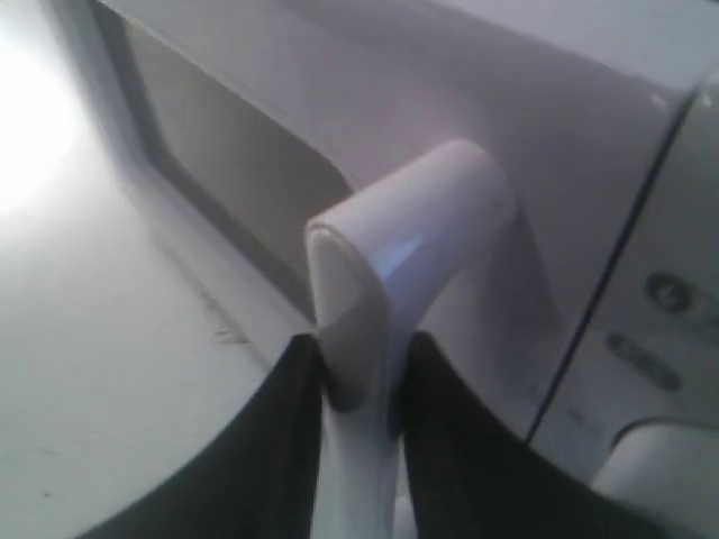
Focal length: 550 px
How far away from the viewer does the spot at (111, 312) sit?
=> 0.292 m from the camera.
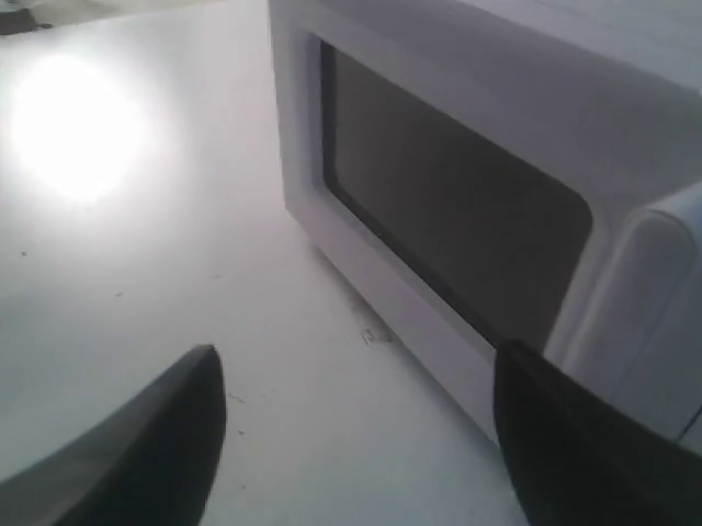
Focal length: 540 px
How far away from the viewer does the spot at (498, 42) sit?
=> 0.197 m from the camera.
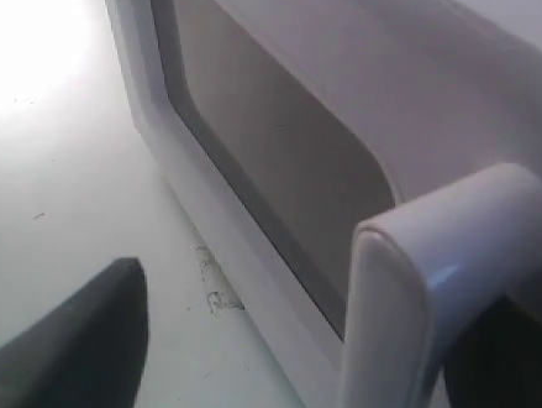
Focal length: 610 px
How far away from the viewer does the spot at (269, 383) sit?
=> 0.278 m from the camera.
